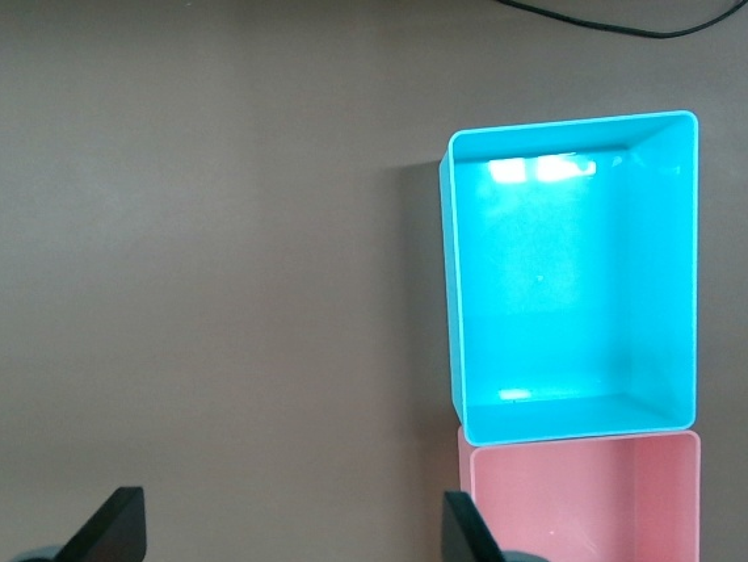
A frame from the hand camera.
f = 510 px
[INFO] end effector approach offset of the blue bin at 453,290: 0.395 m
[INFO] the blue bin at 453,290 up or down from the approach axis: Up
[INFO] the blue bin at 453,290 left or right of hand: Right
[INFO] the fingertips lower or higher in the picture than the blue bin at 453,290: Lower
